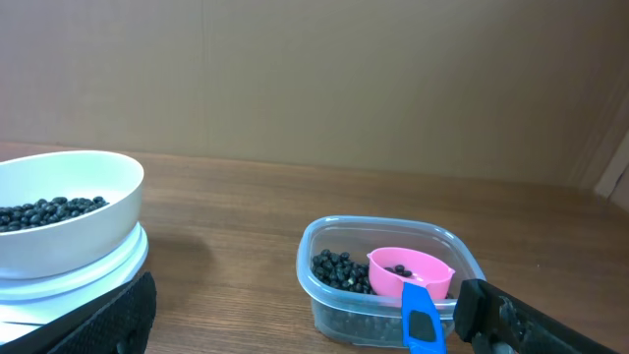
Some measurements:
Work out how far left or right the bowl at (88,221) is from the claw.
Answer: For the bowl at (88,221): 186 millimeters to the left.
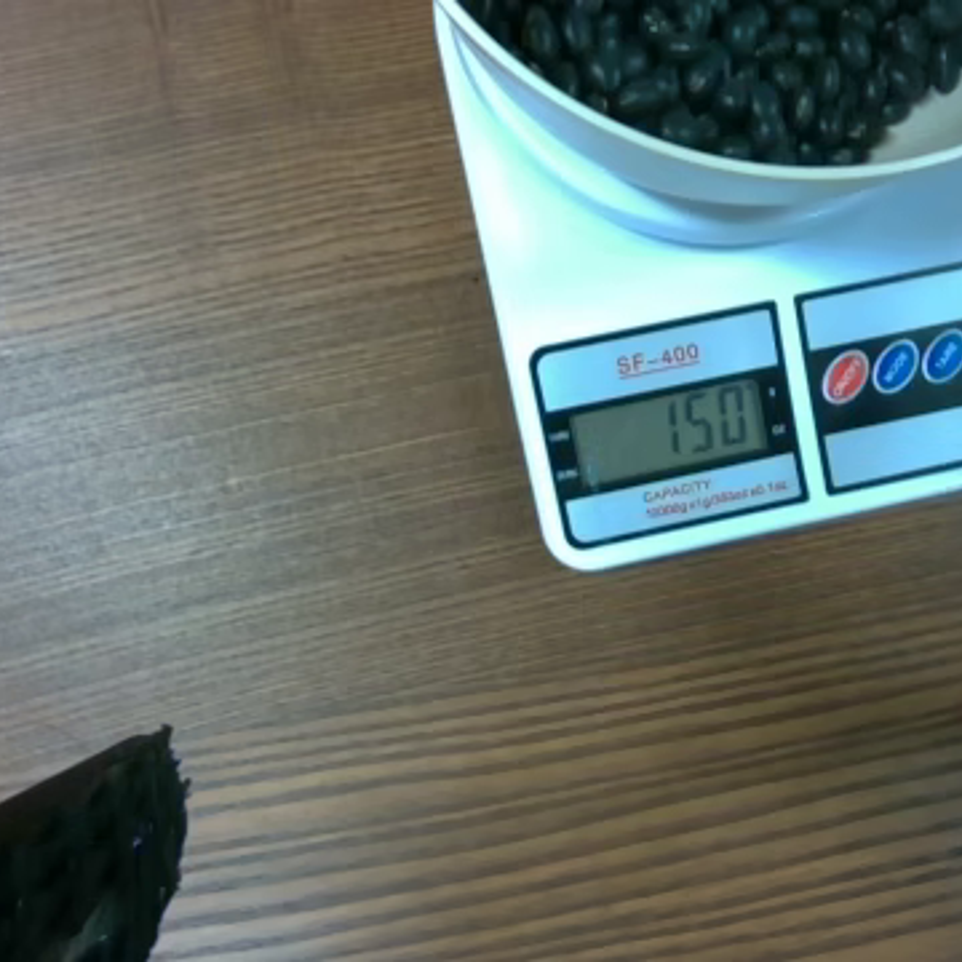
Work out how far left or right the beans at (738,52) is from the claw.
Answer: For the beans at (738,52): 31 millimeters to the right.
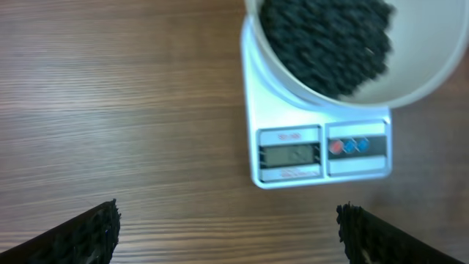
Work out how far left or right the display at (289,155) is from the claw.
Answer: For the display at (289,155): 57 millimeters to the right.
